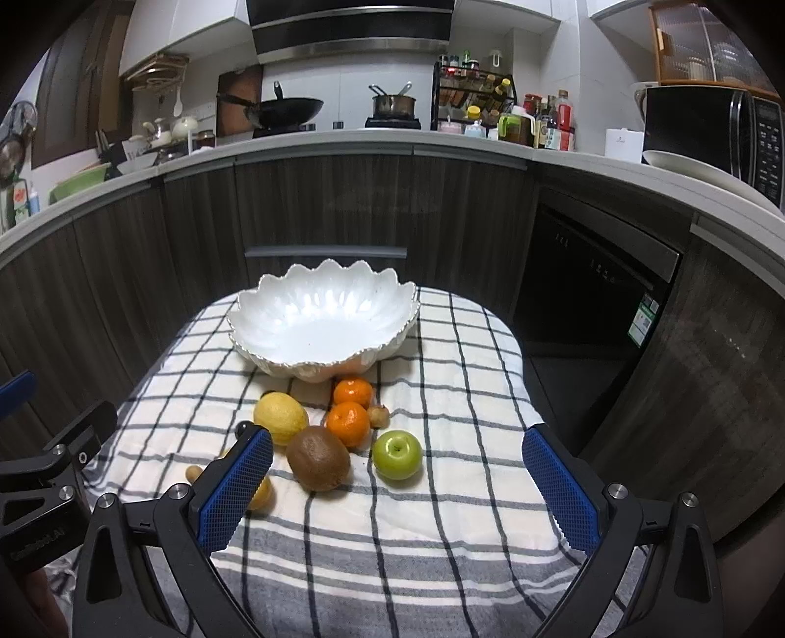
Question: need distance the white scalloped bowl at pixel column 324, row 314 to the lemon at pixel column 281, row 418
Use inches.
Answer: 11 inches or so.

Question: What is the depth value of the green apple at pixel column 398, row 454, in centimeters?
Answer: 26 centimeters from the camera.

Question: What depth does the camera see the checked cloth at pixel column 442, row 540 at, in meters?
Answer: 0.22 meters, roughly.

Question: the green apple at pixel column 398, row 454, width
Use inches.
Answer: Probably around 2 inches.

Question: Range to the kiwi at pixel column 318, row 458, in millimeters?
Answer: I'd estimate 242 millimeters.

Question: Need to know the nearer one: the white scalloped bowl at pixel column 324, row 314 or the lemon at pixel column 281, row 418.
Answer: The closer one is the lemon.

